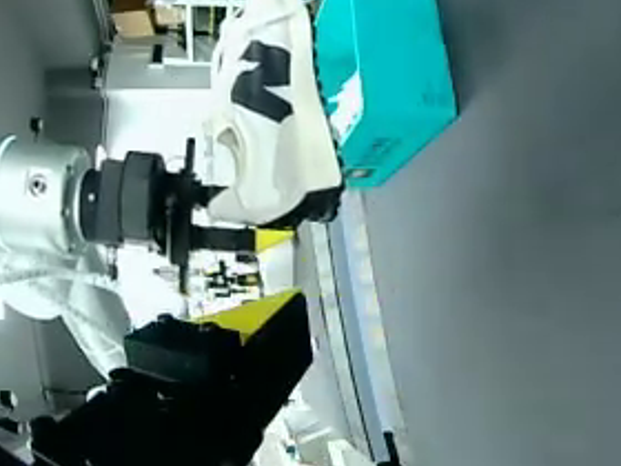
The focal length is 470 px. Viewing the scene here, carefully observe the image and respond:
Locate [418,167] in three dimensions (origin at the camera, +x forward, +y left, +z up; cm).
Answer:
(74.9, -17.7, 10.8)

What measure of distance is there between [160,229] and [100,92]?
5.458 meters

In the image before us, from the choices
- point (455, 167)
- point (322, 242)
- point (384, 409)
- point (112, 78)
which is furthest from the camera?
point (112, 78)

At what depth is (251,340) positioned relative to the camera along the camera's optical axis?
9.8cm

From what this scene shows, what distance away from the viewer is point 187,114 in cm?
506.0

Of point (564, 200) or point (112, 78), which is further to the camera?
point (112, 78)

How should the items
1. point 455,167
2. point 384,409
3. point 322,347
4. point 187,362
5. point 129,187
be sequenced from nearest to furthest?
point 187,362 → point 129,187 → point 455,167 → point 384,409 → point 322,347

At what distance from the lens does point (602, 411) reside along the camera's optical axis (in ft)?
1.268

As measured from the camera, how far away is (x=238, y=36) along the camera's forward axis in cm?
45.2

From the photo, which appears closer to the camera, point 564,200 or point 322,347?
point 564,200

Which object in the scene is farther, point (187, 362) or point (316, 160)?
point (316, 160)

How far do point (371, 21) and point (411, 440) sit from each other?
0.854 m

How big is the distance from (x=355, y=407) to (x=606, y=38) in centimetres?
134.6

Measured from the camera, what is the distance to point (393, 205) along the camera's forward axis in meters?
0.874

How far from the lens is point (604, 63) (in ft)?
1.080

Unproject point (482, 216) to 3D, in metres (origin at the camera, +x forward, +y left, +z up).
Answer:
(0.571, -0.220, 0.019)

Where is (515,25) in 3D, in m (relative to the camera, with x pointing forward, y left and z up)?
(0.451, -0.225, 0.234)

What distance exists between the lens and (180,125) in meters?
5.043

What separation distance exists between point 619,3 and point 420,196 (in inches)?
18.91

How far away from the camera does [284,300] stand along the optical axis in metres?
0.118

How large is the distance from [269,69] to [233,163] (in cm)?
9.3

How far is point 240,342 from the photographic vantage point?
9.4 cm

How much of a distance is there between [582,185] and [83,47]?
214.42 inches
